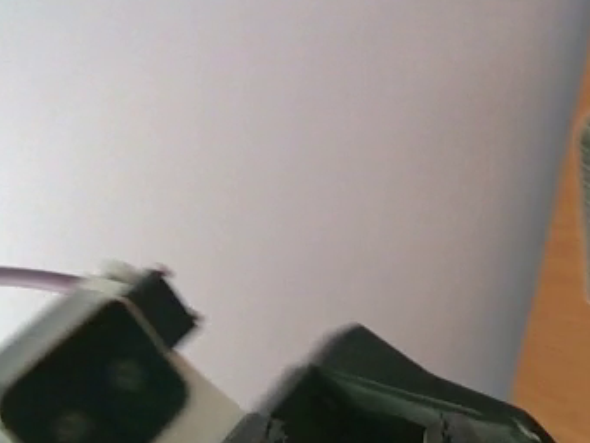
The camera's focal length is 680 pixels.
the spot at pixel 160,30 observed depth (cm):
68.2
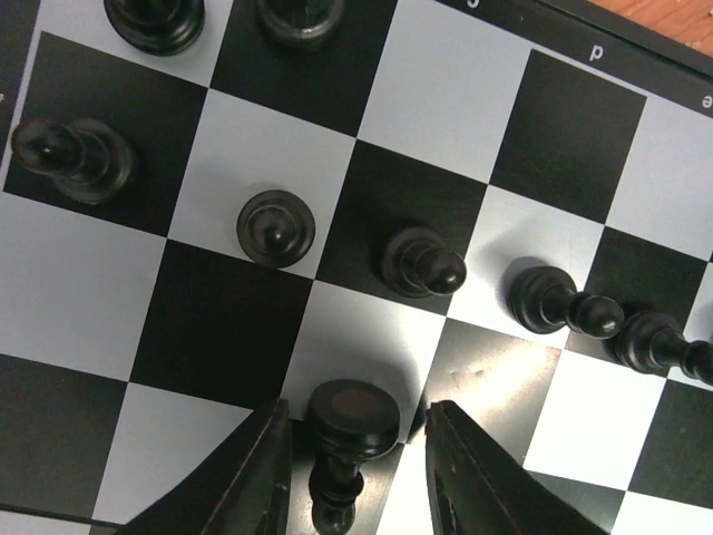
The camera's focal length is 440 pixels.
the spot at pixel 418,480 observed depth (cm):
10.4
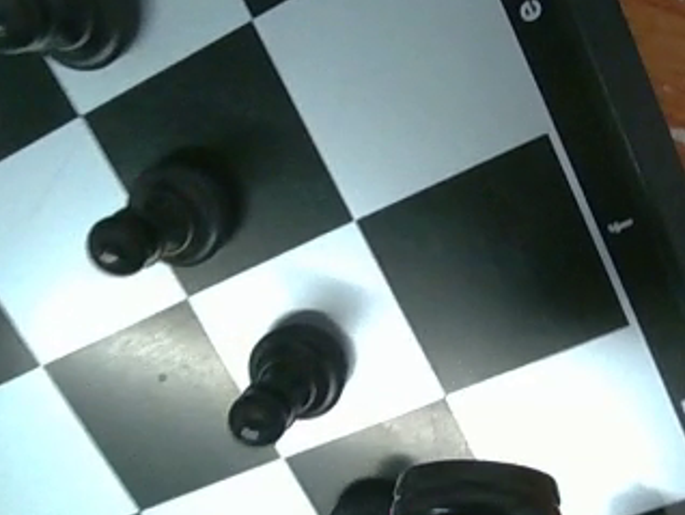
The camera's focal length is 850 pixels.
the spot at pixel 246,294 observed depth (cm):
13.8
